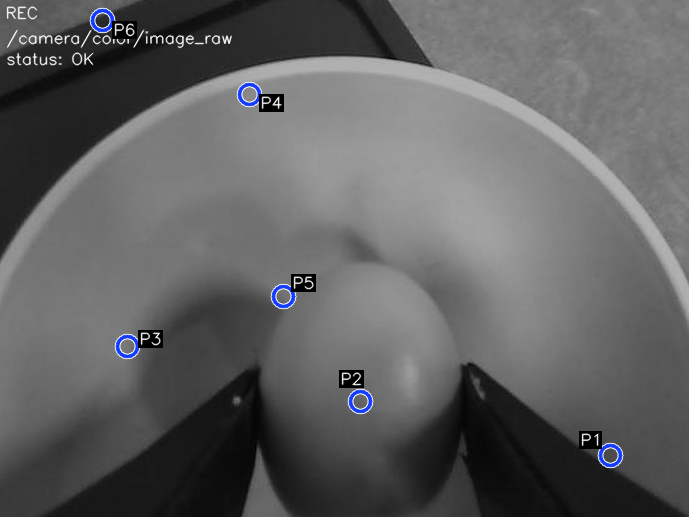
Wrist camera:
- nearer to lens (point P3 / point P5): point P3
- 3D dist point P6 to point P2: 143 mm
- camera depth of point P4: 118 mm
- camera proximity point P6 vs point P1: point P1
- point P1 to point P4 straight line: 109 mm
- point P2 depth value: 107 mm
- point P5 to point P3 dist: 42 mm
